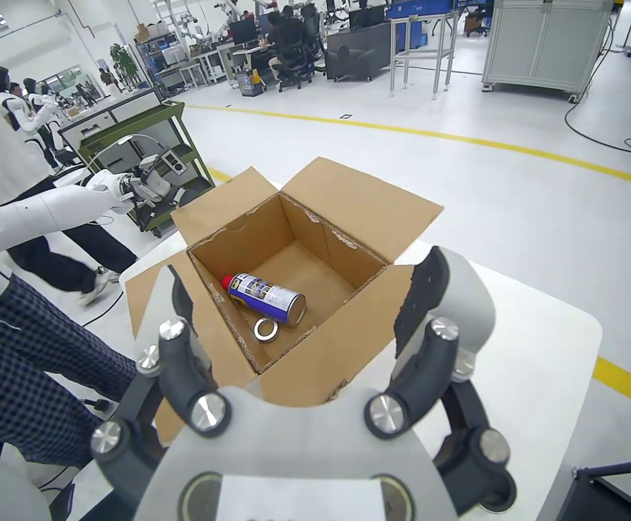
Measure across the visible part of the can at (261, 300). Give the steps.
True size ≈ 6.3 cm
Opposite edges: (257, 312), (269, 282)
Size in pixels = sqrt((269 - 257)^2 + (312 - 282)^2) = 32 px
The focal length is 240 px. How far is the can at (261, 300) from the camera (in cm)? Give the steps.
Depth = focal length * true size / size in pixels = 240 * 6.3 / 32 = 47.2 cm
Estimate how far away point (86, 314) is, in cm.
155.3
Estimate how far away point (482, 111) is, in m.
2.198
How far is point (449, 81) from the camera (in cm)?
282.9
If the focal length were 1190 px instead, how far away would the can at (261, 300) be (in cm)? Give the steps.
Depth = focal length * true size / size in pixels = 1190 * 6.3 / 32 = 234.3 cm
